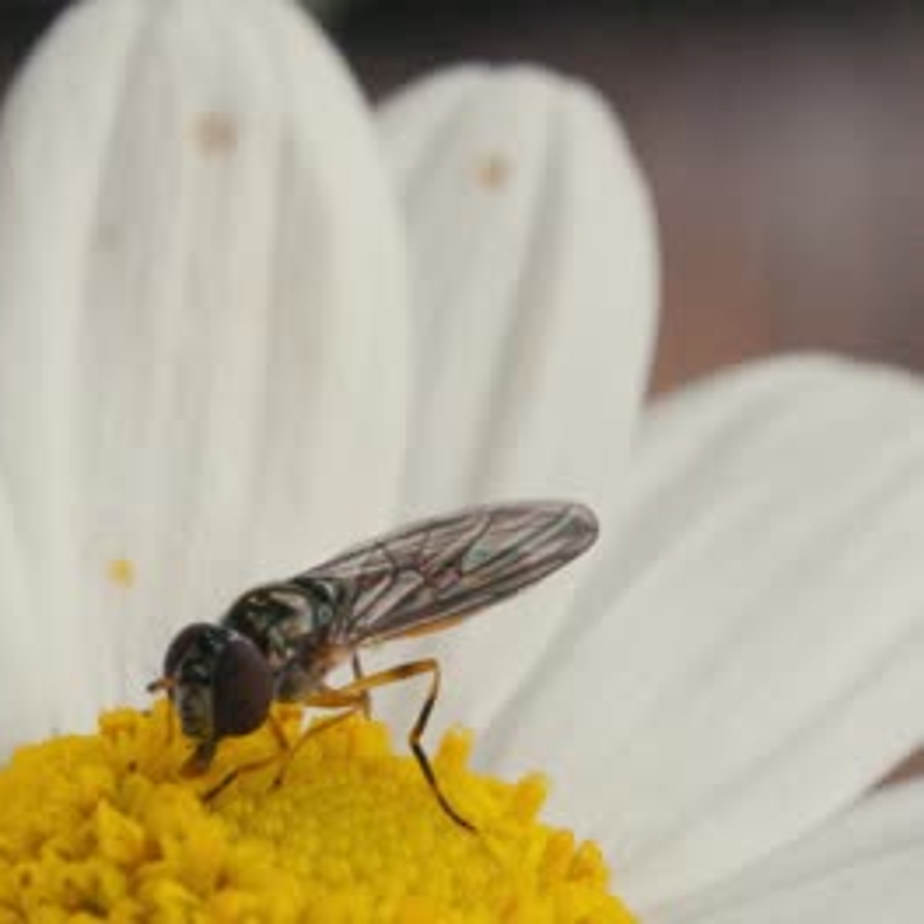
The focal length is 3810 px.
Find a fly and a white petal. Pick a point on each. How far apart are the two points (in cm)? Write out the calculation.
Fly: pixel (362, 617), depth: about 6.6 cm
White petal: pixel (519, 320), depth: about 7.8 cm
Gap across the image: about 0.7 cm
Depth gap = 7.8 - 6.6 = 1.2 cm
Distance = sqrt(gap across the image^2 + depth gap^2) = sqrt(0.7^2 + 1.2^2) = 1.4 cm
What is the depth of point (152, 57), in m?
0.08
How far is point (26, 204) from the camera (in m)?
0.07
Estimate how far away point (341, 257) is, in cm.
7.5
